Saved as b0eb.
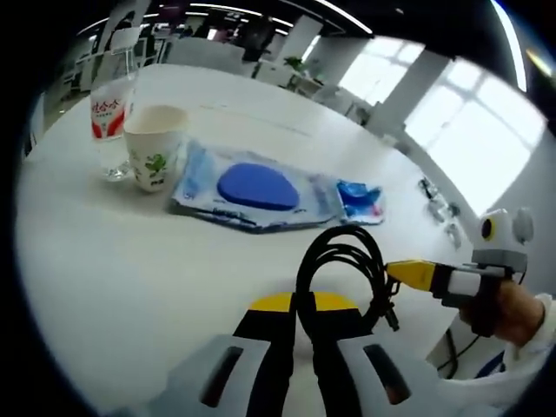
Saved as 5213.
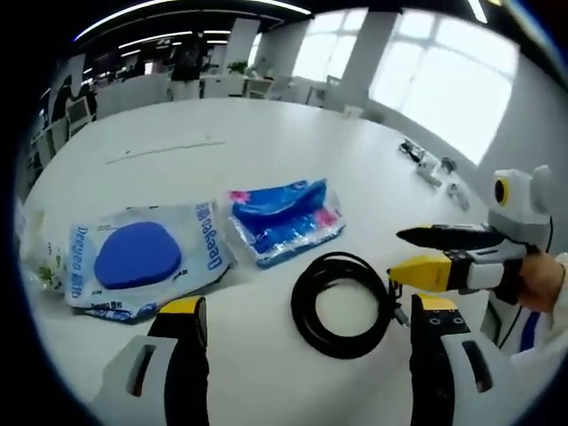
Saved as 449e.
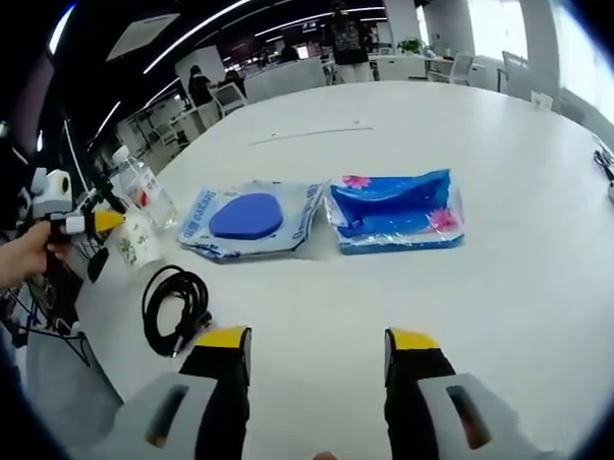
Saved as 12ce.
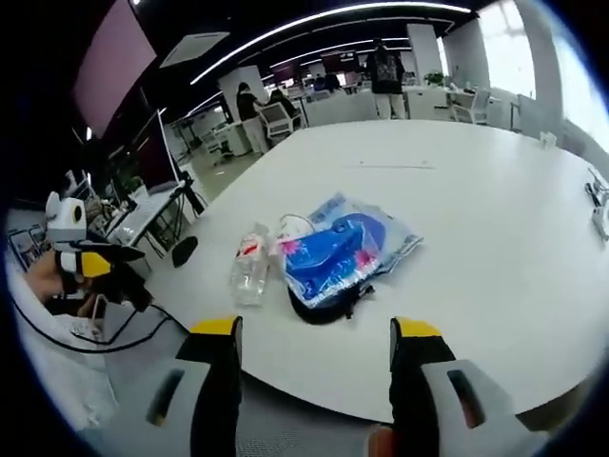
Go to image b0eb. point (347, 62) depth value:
127.8 inches
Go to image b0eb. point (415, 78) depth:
73.1 inches
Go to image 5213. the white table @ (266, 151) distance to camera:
14.6 inches
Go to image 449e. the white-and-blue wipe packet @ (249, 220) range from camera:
10.2 inches
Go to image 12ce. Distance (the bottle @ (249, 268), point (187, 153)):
235.4 inches
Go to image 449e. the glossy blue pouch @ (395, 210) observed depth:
8.1 inches
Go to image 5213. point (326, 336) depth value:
5.4 inches
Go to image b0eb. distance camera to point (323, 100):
101.1 inches
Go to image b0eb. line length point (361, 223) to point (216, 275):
9.8 inches
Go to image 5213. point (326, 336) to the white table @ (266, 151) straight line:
13.7 inches
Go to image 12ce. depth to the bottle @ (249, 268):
12.6 inches
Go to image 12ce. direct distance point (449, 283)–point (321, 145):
29.2 inches
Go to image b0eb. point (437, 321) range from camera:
9.6 inches
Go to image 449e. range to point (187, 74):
139.3 inches
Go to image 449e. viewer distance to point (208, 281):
9.0 inches
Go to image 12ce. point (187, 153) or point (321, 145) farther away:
point (187, 153)
